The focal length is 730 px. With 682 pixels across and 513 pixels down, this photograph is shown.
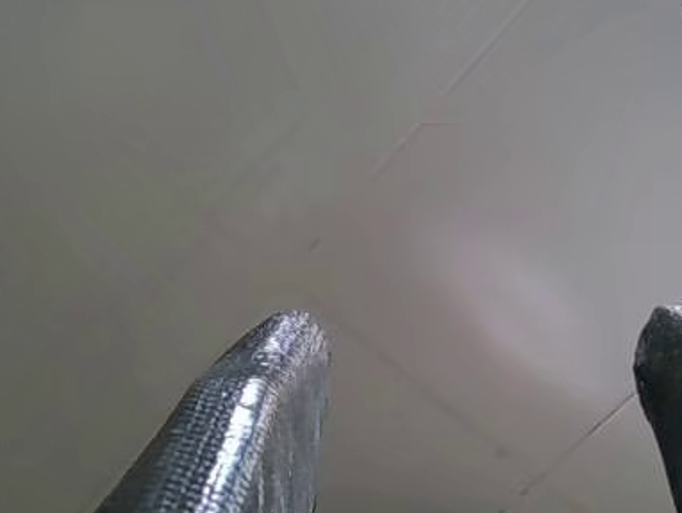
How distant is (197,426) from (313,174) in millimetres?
341

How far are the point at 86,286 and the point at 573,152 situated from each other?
28.6 centimetres

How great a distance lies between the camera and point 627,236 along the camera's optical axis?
0.40m

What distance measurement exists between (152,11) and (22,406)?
248mm

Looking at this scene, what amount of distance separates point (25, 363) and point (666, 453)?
43.0cm

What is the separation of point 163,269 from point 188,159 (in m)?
0.07

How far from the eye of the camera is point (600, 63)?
1.235 ft

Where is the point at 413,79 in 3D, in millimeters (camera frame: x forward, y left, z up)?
(386, -39, 93)

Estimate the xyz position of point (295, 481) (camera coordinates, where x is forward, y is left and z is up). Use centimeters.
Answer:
(8.0, 0.5, -2.5)

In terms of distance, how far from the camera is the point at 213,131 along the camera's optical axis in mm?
400

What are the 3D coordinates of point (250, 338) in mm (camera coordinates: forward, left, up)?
(90, 11, -10)

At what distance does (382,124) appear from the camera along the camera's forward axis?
0.39 m

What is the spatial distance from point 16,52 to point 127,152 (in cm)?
7.0

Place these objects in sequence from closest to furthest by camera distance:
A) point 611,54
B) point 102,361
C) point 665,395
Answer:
1. point 665,395
2. point 611,54
3. point 102,361

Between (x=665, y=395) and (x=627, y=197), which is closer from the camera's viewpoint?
(x=665, y=395)

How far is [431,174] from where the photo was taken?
401 millimetres

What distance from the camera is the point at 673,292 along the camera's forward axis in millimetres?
412

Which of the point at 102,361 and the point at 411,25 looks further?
the point at 102,361

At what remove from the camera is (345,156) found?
0.40m

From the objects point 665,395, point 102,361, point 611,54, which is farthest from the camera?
point 102,361

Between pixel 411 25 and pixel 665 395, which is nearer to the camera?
pixel 665 395

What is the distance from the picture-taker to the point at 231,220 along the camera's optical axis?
0.41 metres

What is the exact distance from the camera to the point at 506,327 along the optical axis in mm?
426
